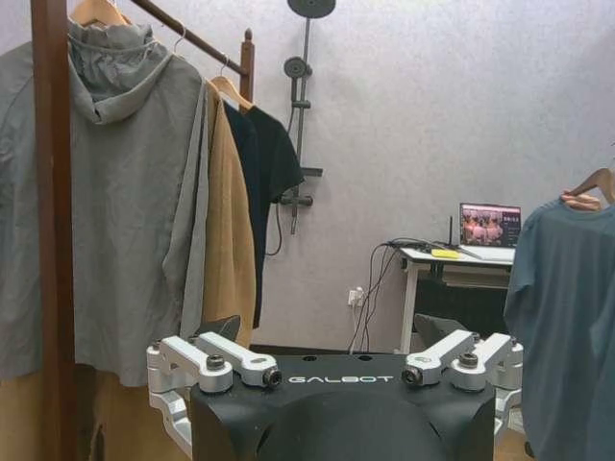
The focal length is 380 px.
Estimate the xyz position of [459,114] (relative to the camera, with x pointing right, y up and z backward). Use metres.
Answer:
(0.848, 0.684, -2.129)

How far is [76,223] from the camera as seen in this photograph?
72.8 cm

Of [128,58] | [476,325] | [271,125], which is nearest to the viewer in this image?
[128,58]

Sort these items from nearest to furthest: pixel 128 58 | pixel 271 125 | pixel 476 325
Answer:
1. pixel 128 58
2. pixel 271 125
3. pixel 476 325

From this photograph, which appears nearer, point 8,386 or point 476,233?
point 8,386

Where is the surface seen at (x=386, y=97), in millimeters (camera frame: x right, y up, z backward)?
(433, 777, -2120)

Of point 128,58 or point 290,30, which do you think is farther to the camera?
point 290,30

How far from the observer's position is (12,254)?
714 mm

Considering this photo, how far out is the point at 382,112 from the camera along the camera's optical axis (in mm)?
2130

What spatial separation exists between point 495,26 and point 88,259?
231.6 centimetres

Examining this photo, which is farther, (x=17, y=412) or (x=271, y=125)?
(x=271, y=125)

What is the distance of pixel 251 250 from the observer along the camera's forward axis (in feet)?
2.88

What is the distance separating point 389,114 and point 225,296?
1697 millimetres

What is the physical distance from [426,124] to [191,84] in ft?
5.63

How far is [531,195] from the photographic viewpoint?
7.150 feet

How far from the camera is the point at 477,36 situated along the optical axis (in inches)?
81.88

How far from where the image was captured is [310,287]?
224.6cm

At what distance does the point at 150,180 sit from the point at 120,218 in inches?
3.58

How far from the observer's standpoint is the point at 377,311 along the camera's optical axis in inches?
88.20

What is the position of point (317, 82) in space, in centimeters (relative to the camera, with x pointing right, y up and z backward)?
(4.5, 86.0, -211.2)

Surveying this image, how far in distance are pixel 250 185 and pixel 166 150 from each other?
33.6cm

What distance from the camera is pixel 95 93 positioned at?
27.47 inches

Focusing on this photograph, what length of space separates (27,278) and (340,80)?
1831mm
